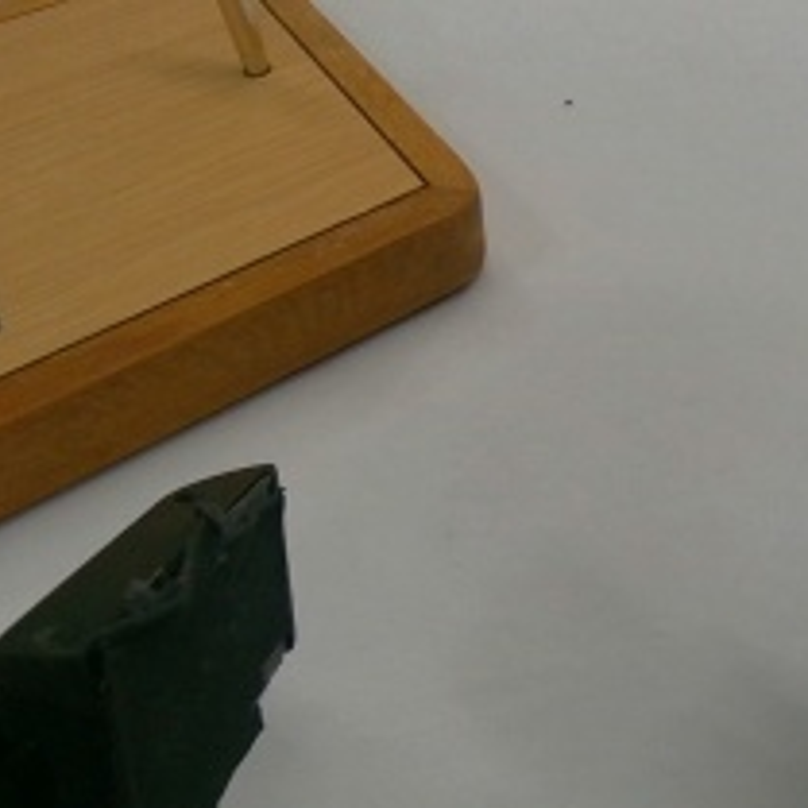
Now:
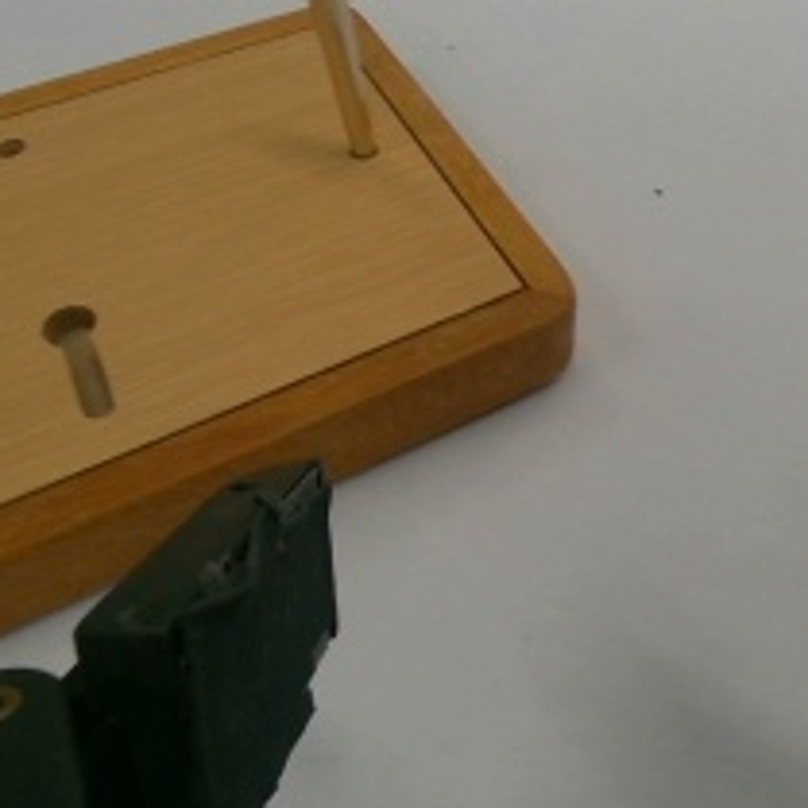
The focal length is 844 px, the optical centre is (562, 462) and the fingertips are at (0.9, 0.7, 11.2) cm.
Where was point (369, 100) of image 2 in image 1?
[261, 22]
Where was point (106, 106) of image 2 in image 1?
out of view
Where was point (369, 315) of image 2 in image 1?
[266, 222]
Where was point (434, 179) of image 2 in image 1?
[331, 91]
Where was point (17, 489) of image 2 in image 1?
out of view
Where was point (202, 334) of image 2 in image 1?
[92, 252]
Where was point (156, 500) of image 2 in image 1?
[47, 414]
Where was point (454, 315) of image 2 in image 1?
[355, 215]
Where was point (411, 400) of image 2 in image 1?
[314, 303]
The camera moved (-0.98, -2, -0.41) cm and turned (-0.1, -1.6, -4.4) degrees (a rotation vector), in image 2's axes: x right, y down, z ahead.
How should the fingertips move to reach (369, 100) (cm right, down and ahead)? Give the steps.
Same point in image 1: (261, 22)
Lens distortion: small
Corrected for the turn = (261, 22) rotated by (0.1, 1.6, 4.4) degrees = (321, 3)
Shift in y = 3 - 100 = -97 px
Pixels from centre = 3 - 462 = -459 px
Depth = (focal length * move down - pixels from centre * move ahead) / shift = (844 * (-2) - (-459) * (-0.41)) / (-97) = (-1688 - 188.19) / (-97) = -1876.19 / (-97) = 19.3 cm
Right of the camera = (x - centre x) * depth / focal length = (369 - 562) * 19.3 / 844 = -4.4 cm
Down from the camera = (y - centre y) * depth / focal length = (100 - 462) * 19.3 / 844 = -8.3 cm
Offset = (right, down, depth) - fingertips = (-4.4, -8.3, 19.3) - (0.9, 0.7, 11.2) = (-5.3, -9.0, 8.1) cm
Would closing now pinch that exact spot? no
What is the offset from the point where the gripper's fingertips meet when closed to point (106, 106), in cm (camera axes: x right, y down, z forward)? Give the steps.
Same point in image 1: out of view, so can't triangulate
Estimated depth ≈ 18.8 cm
Right of the camera ≈ -10.3 cm
Down from the camera ≈ -8.0 cm
Offset = (right, down, depth) - fingertips = (-10.3, -8.0, 18.8) - (0.9, 0.7, 11.2) = (-11.2, -8.7, 7.6) cm
Would closing now pinch that exact spot? no
